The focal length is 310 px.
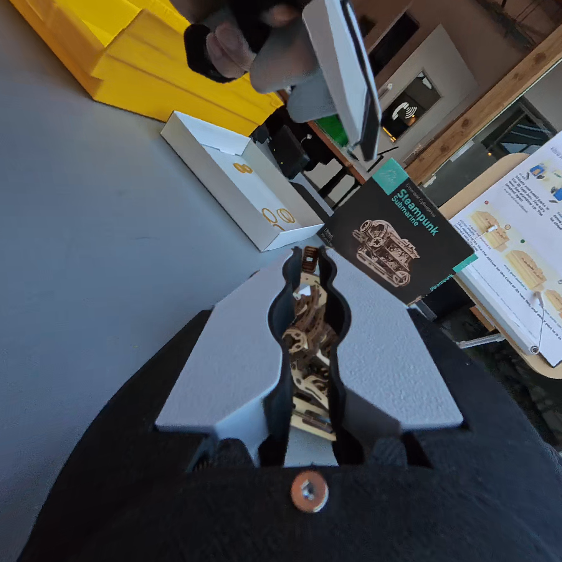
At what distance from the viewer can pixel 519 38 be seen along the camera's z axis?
3318 millimetres

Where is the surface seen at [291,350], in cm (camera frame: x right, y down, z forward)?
(0.8, 4.2, 19.0)

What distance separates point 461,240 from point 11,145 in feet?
1.599

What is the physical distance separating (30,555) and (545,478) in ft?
0.278

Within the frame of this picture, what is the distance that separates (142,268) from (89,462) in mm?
179

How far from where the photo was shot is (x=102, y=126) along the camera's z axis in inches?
12.09

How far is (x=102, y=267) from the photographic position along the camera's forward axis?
0.206 m

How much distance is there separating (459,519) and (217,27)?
0.255m

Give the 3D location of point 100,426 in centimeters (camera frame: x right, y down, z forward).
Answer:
(-3.6, 3.0, 6.9)

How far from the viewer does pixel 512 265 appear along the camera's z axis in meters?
0.469

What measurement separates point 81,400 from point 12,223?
0.108m

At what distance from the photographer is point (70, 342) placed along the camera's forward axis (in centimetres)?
16.6

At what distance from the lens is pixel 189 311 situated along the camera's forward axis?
0.230 m

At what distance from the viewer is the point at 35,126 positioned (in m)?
0.249

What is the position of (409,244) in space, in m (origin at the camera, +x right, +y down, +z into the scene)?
(0.204, -0.057, 0.462)

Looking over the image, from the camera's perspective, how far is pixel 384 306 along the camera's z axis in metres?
0.094

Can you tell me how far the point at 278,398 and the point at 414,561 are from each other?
0.125 feet

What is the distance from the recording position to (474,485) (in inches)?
2.01
